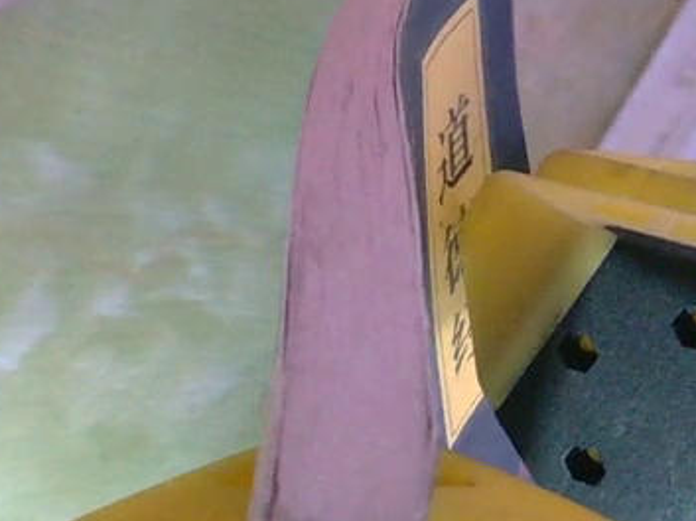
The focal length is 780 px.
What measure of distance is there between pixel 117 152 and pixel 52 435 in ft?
0.145

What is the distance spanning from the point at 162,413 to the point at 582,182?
0.315 ft

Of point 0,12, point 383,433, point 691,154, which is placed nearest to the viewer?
point 383,433

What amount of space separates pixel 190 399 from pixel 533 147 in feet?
0.360

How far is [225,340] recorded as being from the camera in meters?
0.140

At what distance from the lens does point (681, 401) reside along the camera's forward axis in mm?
108

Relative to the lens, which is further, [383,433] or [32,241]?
[32,241]

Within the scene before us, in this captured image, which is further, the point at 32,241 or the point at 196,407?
the point at 196,407

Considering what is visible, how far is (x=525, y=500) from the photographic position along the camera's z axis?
0.077 metres

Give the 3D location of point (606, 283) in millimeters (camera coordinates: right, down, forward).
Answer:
(37, 3, 111)

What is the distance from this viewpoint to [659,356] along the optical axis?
0.109m

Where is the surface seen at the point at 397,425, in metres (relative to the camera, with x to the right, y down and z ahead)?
(0.004, 0.013, 0.062)

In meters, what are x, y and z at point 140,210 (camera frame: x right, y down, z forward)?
(-0.032, -0.008, 0.118)

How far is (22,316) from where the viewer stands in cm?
11.0

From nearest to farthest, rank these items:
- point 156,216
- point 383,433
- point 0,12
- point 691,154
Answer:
point 383,433, point 0,12, point 156,216, point 691,154

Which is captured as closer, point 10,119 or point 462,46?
point 10,119

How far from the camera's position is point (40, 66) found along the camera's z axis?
0.100 metres

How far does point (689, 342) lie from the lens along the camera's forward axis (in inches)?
4.18

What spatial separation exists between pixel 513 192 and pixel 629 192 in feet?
0.138

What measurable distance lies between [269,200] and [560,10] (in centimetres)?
10.0

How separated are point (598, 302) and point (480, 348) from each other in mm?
24

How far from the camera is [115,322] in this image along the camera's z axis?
12.2cm

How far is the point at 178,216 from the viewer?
0.407 ft
